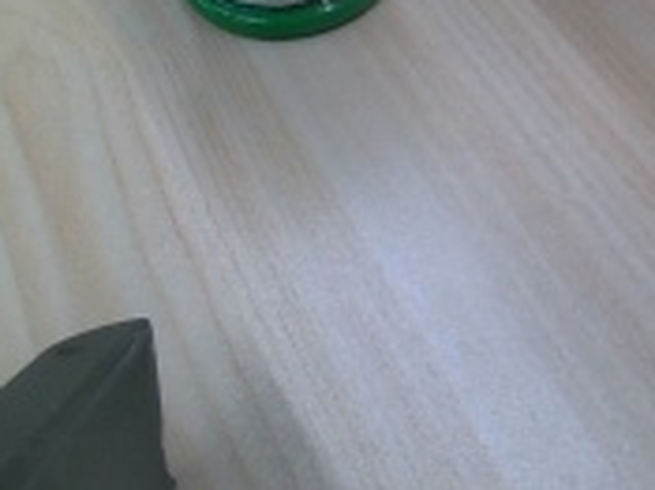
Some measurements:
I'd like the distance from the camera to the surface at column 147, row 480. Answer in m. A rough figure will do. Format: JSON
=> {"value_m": 0.09}
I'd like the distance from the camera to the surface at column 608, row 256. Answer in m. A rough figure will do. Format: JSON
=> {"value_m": 0.11}
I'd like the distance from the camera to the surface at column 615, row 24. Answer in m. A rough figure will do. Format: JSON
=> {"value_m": 0.14}
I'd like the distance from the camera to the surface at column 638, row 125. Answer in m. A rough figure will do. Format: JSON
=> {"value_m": 0.13}
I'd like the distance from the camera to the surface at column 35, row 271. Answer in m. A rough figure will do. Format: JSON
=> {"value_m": 0.12}
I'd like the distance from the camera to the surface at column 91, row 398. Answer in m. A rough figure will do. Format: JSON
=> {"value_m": 0.07}
